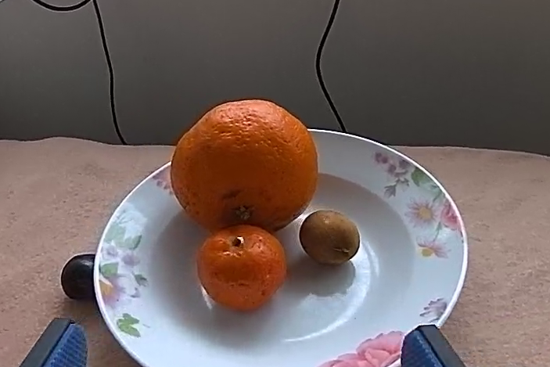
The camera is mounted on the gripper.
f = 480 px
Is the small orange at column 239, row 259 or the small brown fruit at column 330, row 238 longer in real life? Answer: small orange
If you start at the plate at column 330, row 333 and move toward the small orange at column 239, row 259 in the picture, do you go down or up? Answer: up
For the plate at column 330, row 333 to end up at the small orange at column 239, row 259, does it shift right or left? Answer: left
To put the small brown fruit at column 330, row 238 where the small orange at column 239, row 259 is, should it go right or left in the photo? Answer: left
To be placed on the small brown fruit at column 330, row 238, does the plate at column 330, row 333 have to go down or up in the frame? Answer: up
